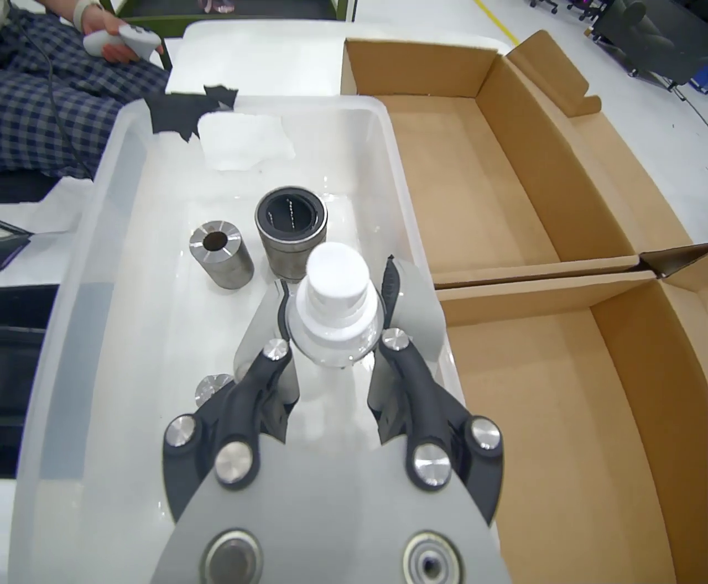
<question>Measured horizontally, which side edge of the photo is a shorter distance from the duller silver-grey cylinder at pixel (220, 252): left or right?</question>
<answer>left</answer>
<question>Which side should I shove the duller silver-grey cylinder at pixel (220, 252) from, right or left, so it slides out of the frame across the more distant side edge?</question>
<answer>left</answer>
